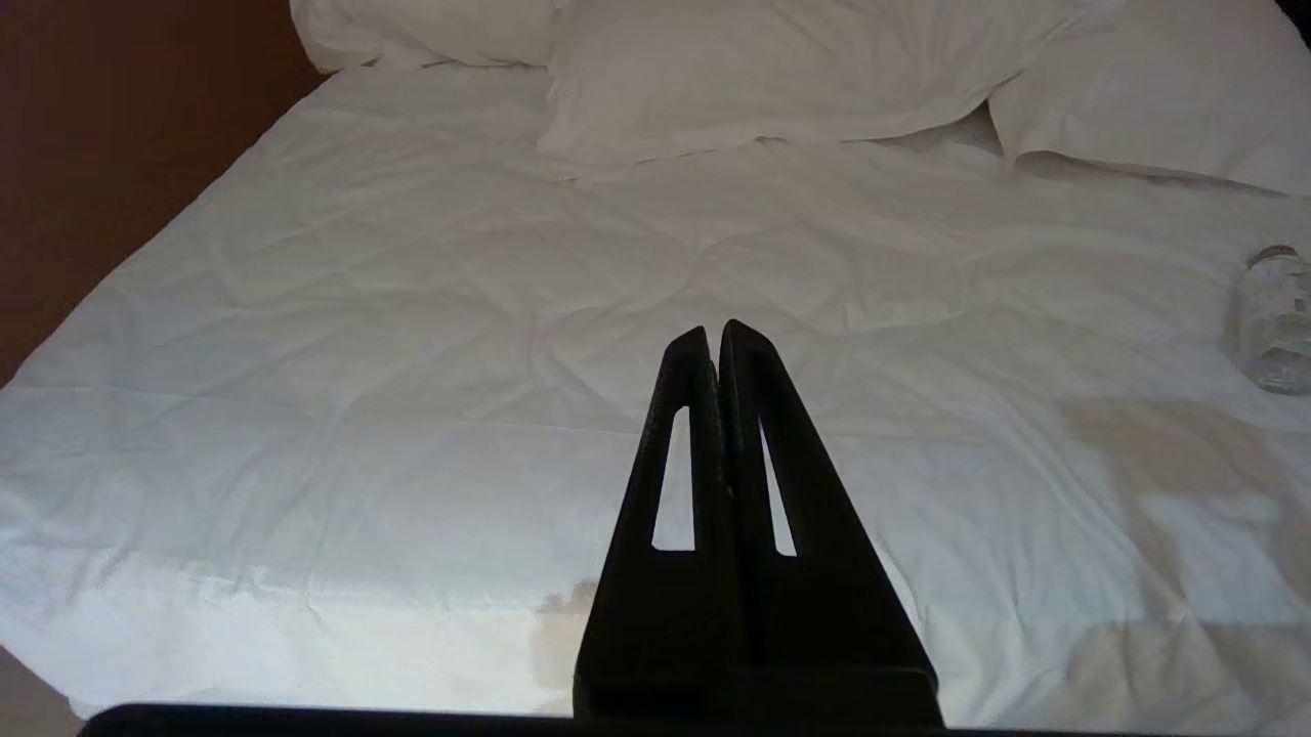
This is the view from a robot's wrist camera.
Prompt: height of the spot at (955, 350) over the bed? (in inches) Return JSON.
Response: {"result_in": 0.0}

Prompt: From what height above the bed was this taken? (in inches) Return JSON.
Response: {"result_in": 17.0}

